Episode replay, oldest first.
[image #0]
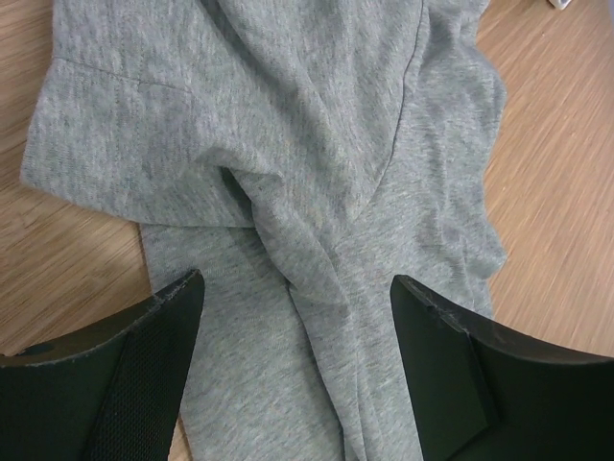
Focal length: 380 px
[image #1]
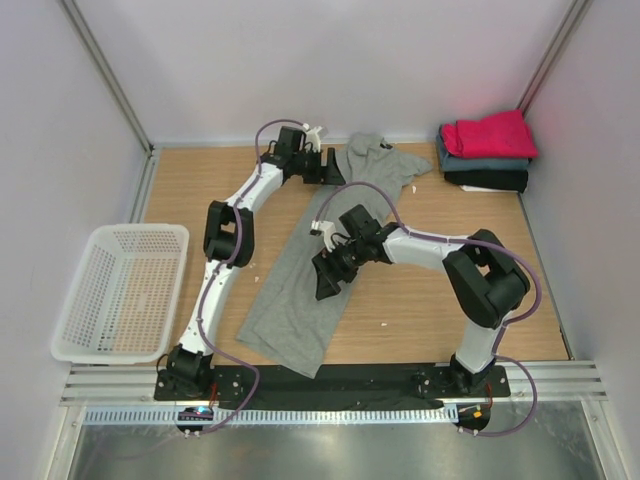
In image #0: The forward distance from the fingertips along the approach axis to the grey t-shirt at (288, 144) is 6.1 centimetres.
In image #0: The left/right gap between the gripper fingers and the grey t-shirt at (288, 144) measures 0.5 centimetres to the left.
